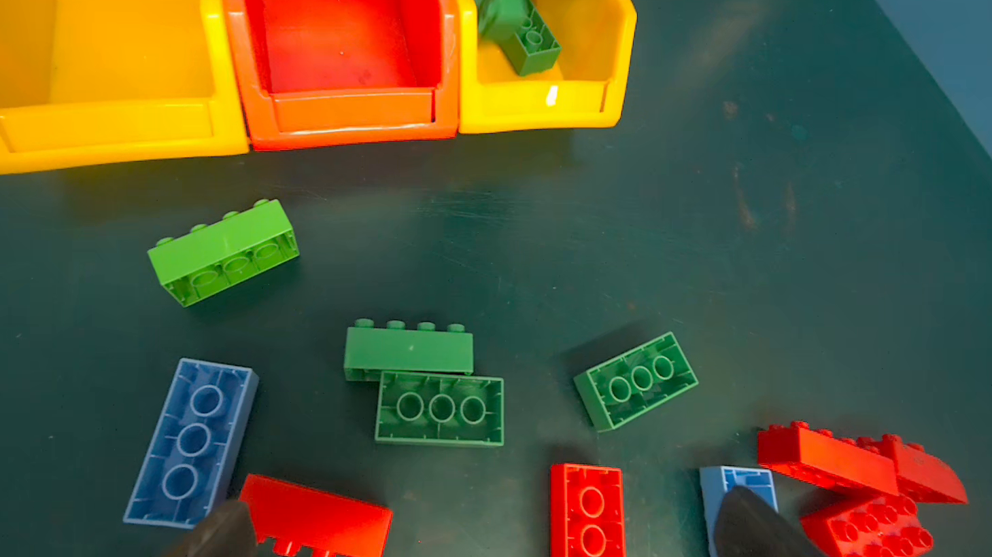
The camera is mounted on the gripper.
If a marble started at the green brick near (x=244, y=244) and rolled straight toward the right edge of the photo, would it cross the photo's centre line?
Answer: Yes.
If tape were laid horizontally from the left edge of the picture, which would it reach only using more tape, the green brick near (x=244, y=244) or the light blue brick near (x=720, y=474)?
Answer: The light blue brick.
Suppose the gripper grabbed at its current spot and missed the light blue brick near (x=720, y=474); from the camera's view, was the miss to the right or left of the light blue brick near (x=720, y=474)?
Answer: Left.
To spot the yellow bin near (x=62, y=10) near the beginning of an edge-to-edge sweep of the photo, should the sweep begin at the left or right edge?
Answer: Left.
